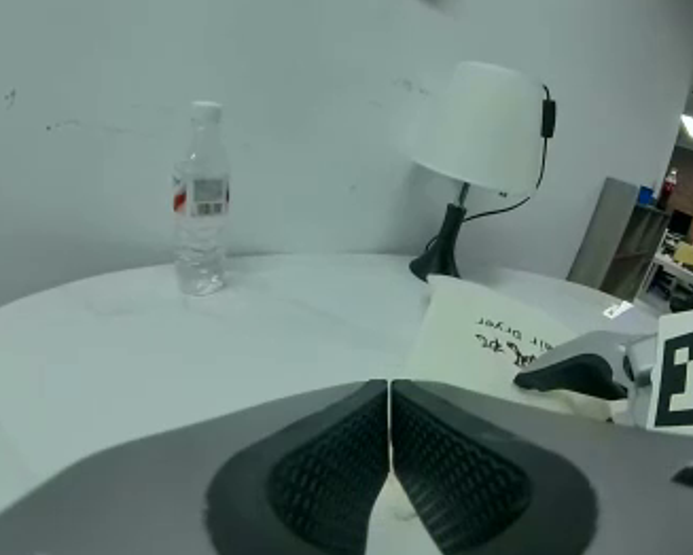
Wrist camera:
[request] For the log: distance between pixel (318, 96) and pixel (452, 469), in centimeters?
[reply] They're about 48.0cm apart.
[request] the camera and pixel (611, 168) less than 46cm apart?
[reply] no
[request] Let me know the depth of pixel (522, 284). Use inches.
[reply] 24.2in or so.
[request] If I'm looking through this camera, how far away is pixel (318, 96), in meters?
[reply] 0.428m.
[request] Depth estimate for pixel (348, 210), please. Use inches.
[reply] Pixel (348, 210) sits about 21.8in away.
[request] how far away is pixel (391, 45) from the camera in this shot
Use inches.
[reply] 16.6in, roughly.
